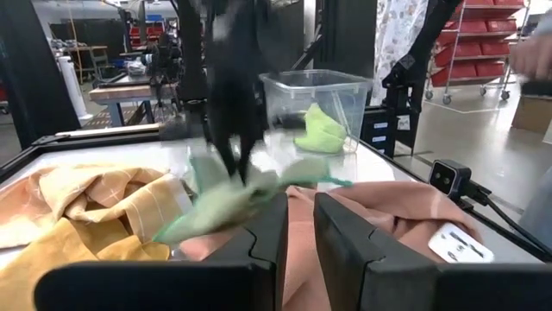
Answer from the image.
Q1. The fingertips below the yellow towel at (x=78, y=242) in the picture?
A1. No.

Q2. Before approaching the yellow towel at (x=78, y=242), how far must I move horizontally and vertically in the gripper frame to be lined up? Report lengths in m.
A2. Left by 0.239 m; down by 0.143 m.

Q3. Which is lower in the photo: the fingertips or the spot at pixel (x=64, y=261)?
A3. The spot at pixel (x=64, y=261).

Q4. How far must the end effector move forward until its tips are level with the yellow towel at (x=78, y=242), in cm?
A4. 16.6 cm.

